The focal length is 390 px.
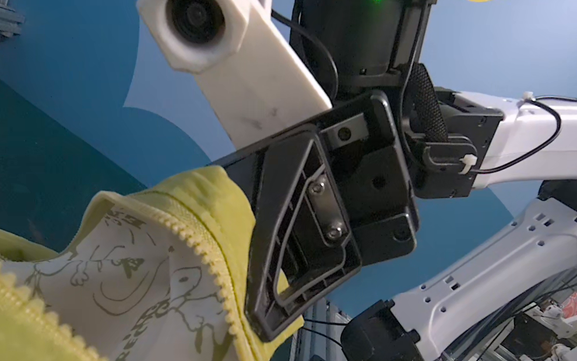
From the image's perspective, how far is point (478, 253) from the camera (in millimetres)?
431

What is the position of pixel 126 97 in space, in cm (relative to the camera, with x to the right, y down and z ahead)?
(-28.1, -12.6, 68.6)

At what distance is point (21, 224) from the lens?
0.399 m

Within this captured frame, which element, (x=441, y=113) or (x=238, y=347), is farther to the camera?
(x=441, y=113)

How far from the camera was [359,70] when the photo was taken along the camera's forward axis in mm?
237

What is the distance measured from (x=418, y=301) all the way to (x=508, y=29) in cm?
44.6

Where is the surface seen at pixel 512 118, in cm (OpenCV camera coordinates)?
(15.7, -3.7, 30.2)

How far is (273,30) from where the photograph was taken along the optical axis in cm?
16.4

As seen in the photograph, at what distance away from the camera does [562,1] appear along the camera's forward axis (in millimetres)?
653

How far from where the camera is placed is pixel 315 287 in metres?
0.162

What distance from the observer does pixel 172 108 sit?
68.8 cm

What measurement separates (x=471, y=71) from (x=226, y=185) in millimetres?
631

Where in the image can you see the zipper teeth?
[12,288]

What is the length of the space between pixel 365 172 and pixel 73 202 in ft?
1.455

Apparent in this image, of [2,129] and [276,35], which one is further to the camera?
[2,129]

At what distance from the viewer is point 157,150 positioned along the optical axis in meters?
0.696

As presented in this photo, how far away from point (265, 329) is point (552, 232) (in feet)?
1.281

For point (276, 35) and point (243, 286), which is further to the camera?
point (276, 35)
